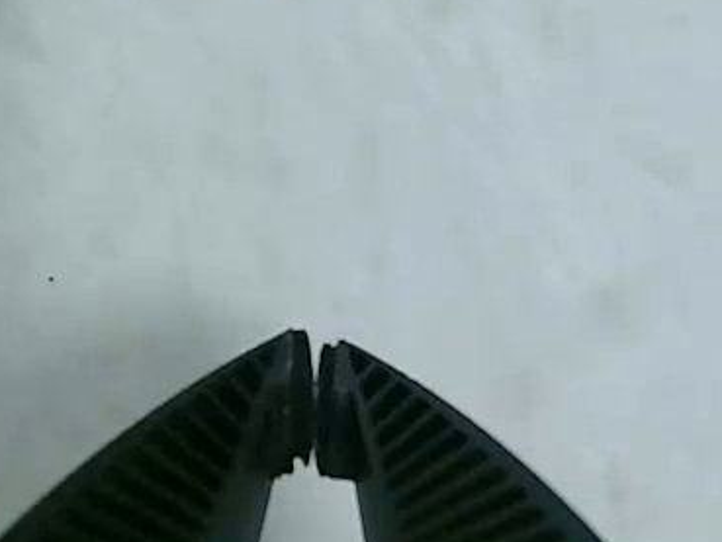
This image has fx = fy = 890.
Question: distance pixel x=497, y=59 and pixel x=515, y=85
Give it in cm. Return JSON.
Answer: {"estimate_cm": 0.6}

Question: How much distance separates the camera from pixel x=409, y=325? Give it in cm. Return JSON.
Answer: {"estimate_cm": 16.2}

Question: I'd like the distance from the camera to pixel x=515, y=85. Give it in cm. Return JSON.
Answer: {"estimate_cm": 16.6}

